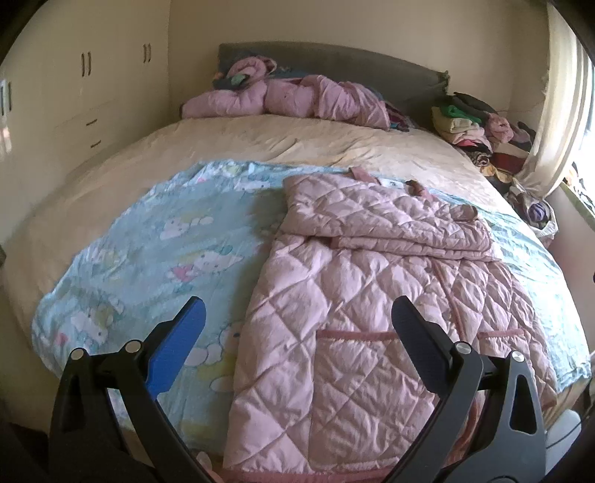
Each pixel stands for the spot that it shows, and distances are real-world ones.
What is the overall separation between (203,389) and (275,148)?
778 mm

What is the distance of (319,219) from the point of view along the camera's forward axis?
0.364 metres

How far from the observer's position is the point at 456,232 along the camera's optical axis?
1.160ft

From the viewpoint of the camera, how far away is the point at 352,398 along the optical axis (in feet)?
0.601

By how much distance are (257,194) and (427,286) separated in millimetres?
404

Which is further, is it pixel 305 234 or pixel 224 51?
pixel 224 51

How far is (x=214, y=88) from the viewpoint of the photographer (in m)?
1.274

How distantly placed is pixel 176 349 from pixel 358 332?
0.703 feet

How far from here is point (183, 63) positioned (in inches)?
66.98

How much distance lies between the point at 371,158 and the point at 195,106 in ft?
3.720

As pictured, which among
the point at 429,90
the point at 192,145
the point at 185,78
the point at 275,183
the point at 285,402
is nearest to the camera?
the point at 285,402

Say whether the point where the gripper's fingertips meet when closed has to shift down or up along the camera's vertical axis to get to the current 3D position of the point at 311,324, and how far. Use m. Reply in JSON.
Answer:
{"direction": "down", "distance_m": 0.065}

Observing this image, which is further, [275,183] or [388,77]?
[388,77]

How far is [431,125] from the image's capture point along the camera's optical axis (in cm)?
161.8

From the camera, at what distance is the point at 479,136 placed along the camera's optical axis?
1.182 m

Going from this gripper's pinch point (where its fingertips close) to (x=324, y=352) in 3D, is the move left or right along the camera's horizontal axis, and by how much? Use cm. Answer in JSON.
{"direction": "right", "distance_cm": 3.0}

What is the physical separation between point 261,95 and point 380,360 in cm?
147.6

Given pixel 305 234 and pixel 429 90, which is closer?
pixel 305 234

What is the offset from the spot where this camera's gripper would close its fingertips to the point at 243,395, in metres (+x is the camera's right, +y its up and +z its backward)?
(-0.053, -0.120, -0.049)

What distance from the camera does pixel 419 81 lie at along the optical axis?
143.9 cm

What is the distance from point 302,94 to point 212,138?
2.133ft

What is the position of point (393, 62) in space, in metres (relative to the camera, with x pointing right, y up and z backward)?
(0.840, 1.526, -1.427)

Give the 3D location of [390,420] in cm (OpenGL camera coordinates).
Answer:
(9.5, -18.7, -16.2)

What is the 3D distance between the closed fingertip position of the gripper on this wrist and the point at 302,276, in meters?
0.175

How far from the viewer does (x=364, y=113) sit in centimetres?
116.6

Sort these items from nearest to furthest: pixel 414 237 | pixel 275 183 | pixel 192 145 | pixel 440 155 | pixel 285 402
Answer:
pixel 285 402
pixel 414 237
pixel 275 183
pixel 192 145
pixel 440 155

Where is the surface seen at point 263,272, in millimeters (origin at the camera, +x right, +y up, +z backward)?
(-47, -49, -311)
